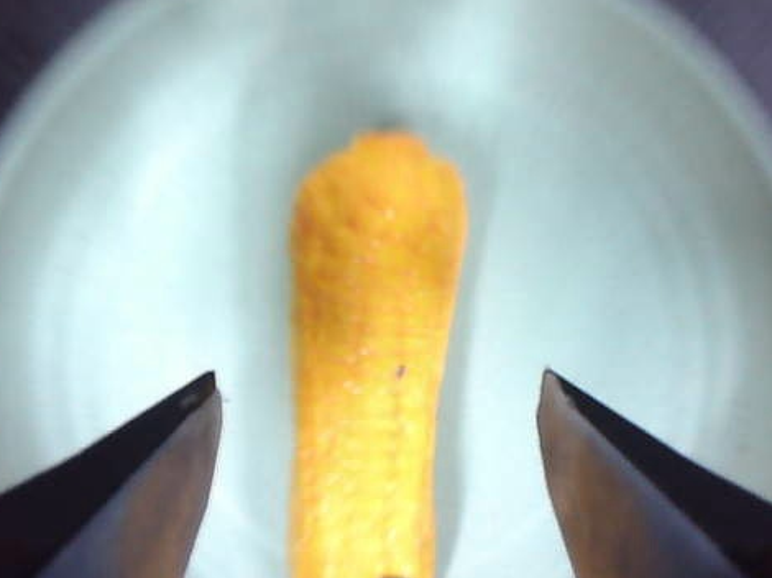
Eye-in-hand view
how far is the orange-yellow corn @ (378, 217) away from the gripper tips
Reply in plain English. Straight-line range from the fingertips to the orange-yellow corn @ (378, 217): 3.6 cm.
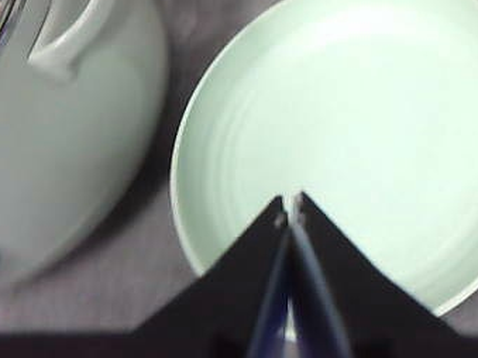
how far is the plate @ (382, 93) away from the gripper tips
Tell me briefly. Straight-line range from the fingertips to the plate @ (382, 93): 22.0 cm.
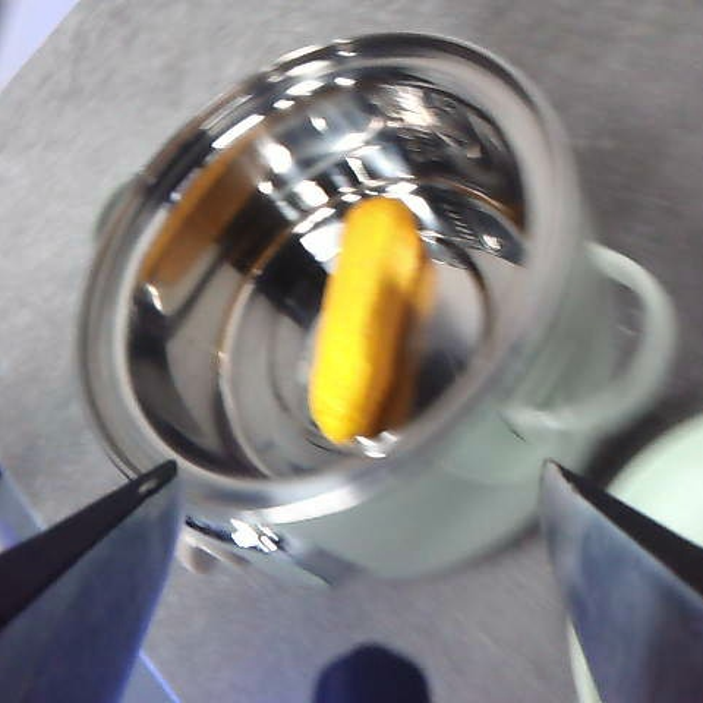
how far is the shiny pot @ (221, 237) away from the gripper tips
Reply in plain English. Straight-line range from the fingertips to the shiny pot @ (221, 237): 27.2 cm.
